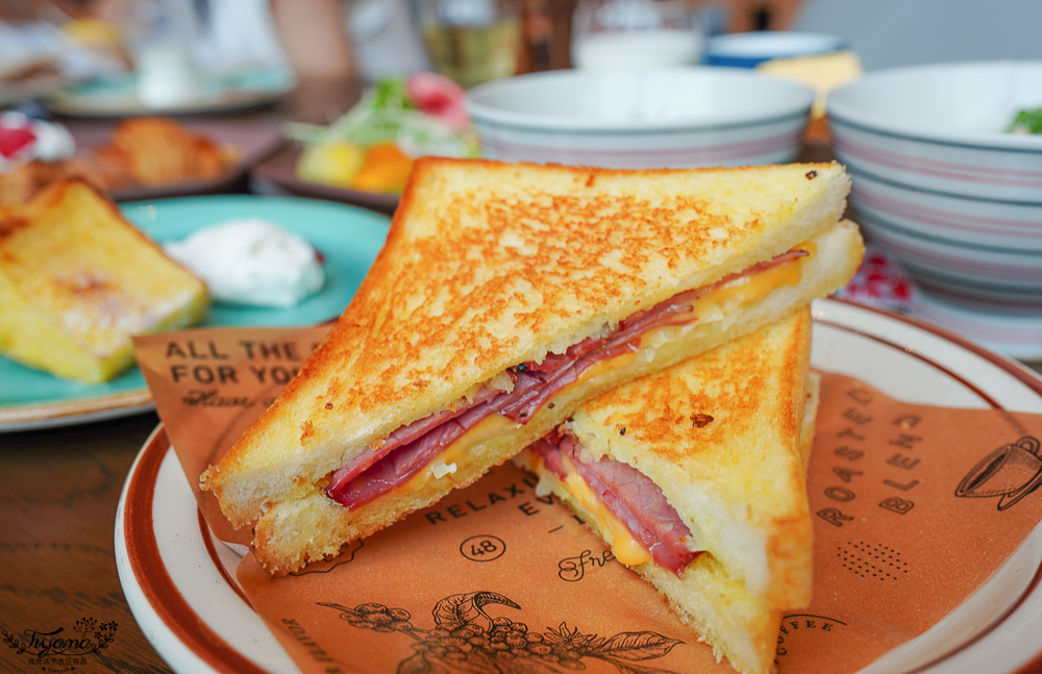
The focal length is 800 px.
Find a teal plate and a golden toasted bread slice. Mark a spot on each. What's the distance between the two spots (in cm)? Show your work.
Teal plate: at (201, 101), depth ≈ 57.0 cm
Golden toasted bread slice: at (519, 325), depth ≈ 18.6 cm
Offset across the image ≈ 28.1 cm
Depth offset = 57.0 - 18.6 = 38.4 cm
Total distance = √(offset across the image² + depth offset²) = √(28.1² + 38.4²) = 47.6 cm
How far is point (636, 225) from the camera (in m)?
0.211
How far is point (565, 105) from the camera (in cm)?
32.4
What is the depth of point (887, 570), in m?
0.162
